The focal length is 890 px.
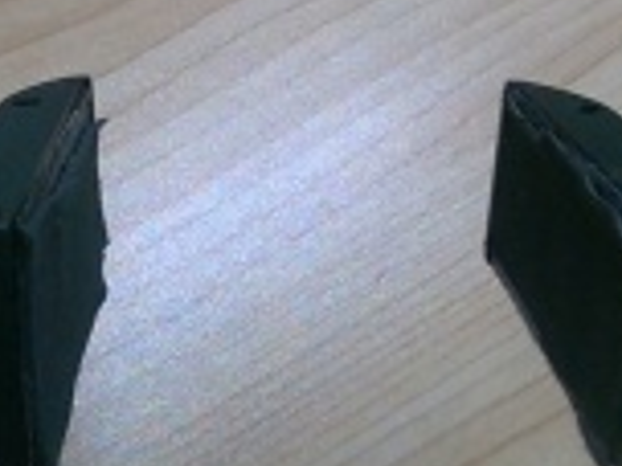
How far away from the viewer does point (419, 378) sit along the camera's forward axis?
6.10 inches

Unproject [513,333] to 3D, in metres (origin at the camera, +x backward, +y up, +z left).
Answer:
(-0.164, -0.018, -0.036)

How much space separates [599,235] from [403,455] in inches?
2.84

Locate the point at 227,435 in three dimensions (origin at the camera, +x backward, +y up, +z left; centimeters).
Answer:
(-14.0, -3.1, 1.3)

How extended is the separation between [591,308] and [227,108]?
0.094 metres

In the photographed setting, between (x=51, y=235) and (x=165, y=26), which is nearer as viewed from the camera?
(x=51, y=235)

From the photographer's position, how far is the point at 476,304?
164 mm

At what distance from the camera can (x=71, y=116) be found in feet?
0.318

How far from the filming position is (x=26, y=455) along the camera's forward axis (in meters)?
0.084

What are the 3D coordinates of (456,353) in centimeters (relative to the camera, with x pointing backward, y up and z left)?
(-15.9, -2.1, -2.5)

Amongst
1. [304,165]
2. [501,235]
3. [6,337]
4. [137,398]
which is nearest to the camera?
[6,337]

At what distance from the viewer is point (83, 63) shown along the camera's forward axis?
16.2cm

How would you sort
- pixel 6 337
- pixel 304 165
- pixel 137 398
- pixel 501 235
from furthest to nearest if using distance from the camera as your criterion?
pixel 304 165 > pixel 137 398 > pixel 501 235 > pixel 6 337

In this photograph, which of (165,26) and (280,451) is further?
(165,26)

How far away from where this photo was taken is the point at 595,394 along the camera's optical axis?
0.090m

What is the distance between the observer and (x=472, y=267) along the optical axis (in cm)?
16.8

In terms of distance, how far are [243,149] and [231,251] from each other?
21 millimetres

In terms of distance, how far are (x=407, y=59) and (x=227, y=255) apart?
62 millimetres

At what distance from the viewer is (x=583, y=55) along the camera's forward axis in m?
0.202

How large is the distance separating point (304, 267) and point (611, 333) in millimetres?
77

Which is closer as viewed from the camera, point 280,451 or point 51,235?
point 51,235

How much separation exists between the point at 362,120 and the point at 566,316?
88 millimetres

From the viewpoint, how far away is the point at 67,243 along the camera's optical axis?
9.2 centimetres
